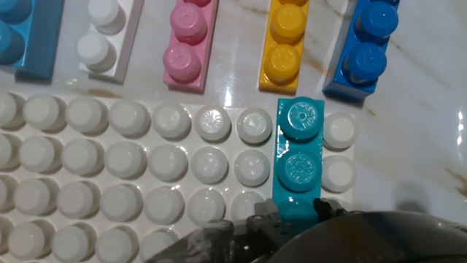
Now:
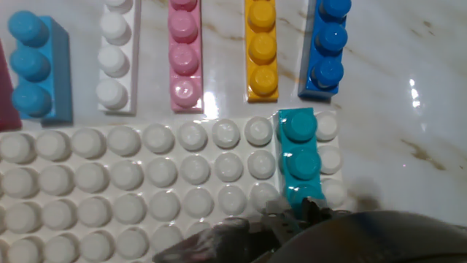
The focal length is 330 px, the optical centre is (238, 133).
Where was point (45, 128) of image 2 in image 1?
[19, 83]
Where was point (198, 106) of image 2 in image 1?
[197, 84]
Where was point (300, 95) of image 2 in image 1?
[325, 90]
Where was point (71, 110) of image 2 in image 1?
[52, 66]
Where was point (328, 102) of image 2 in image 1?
[360, 105]
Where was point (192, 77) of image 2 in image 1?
[195, 46]
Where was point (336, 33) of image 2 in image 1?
[384, 15]
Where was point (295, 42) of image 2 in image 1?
[330, 26]
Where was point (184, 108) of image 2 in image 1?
[179, 83]
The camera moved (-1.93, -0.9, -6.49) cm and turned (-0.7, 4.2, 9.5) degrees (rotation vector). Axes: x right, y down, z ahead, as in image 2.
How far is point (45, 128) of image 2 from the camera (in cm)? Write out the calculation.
Match in image 1: (19, 83)
Lens distortion: small
Without the rotation = (19, 83) rotated by (0.7, -4.2, -9.5) degrees = (-24, 117)
Parallax in x = -24 - 45 = -69 px
Pixels from centre = -24 - 238 = -262 px
Depth = (focal length × move right - pixels from centre × move ahead) / parallax = (330 × (-1.93) - (-262) × (-6.49)) / (-69) = (-636.9 - 1700.38) / (-69) = -2337.28 / (-69) = 33.9 cm
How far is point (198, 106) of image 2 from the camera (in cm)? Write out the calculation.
Match in image 1: (197, 84)
Lens distortion: small
Without the rotation = (197, 84) rotated by (0.7, -4.2, -9.5) degrees = (164, 89)
Parallax in x = 164 - 198 = -34 px
Pixels from centre = 164 - 238 = -74 px
Depth = (focal length × move right - pixels from centre × move ahead) / parallax = (330 × (-1.93) - (-74) × (-6.49)) / (-34) = (-636.9 - 480.26) / (-34) = -1117.16 / (-34) = 32.9 cm
